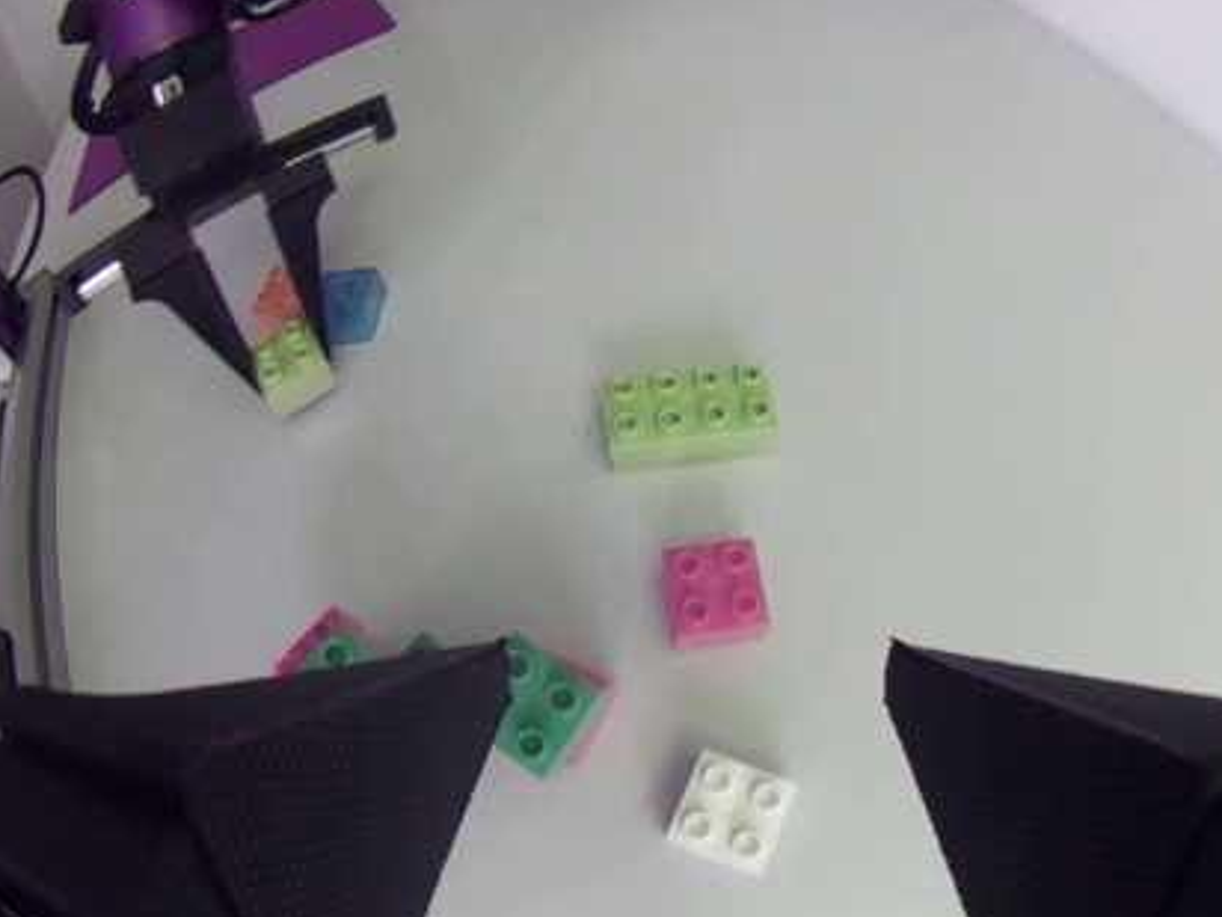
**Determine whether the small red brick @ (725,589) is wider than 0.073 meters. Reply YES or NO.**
NO

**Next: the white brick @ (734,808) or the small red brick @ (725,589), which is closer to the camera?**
the white brick

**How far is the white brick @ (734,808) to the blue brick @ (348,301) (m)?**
approximately 0.263 meters

